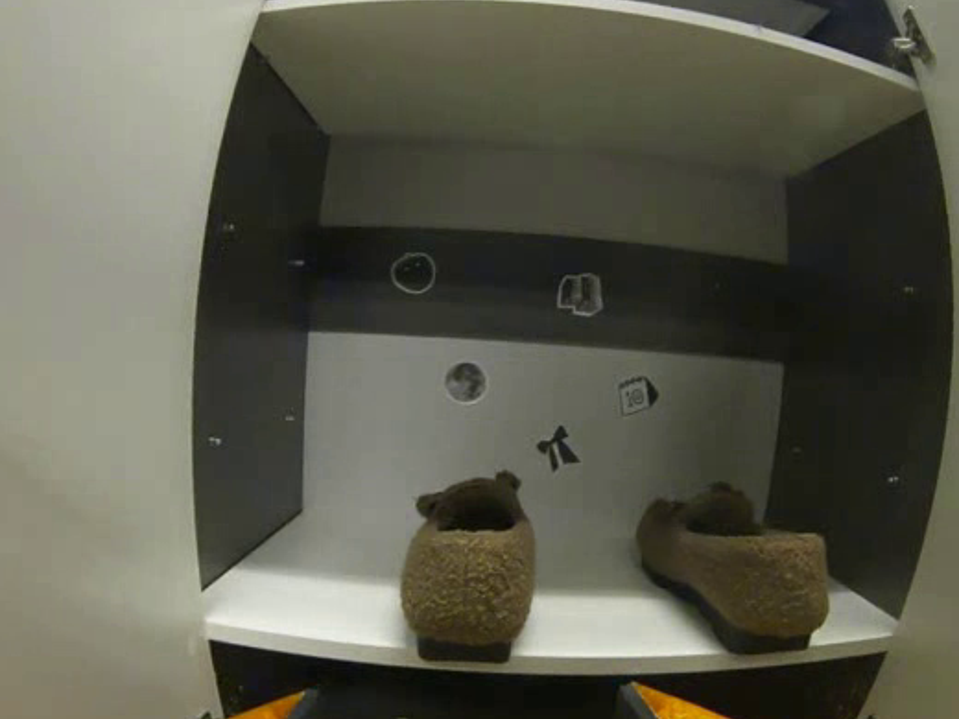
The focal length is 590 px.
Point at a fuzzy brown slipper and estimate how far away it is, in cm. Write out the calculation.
Position in the image: (473, 542)
Edges: (404, 565), (533, 565)
Span in the image = 533 − 404 = 129 px
Physical span ≈ 7.6 cm
Distance from the camera = focal length × physical span ÷ span in the image = 590 × 7.6 ÷ 129 = 34.8 cm
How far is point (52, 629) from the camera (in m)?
0.19
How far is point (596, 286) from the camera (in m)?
0.56
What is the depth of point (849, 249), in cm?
43.8
